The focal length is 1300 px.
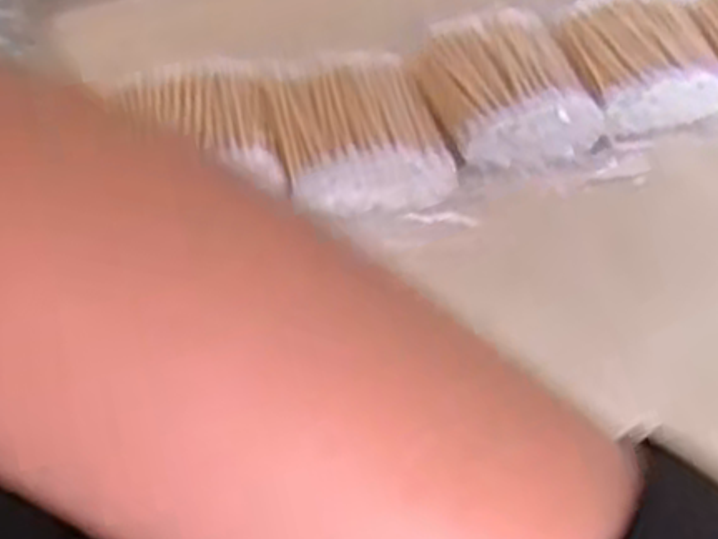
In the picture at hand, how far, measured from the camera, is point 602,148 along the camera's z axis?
0.525m

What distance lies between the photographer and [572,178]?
510mm

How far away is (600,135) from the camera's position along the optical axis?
20.64 inches

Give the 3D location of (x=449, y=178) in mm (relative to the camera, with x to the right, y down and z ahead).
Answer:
(36, -36, 515)

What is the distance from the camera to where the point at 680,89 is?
1.719 ft

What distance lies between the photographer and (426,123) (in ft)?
1.783

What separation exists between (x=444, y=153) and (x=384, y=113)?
44 mm

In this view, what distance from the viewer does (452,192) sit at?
0.516m

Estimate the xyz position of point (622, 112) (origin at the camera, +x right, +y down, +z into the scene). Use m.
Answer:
(0.108, -0.064, 0.524)

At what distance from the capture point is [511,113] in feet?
1.665

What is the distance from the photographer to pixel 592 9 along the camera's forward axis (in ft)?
1.834

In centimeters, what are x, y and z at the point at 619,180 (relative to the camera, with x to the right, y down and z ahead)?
(10.3, -3.5, 50.8)

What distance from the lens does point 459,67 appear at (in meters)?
0.541
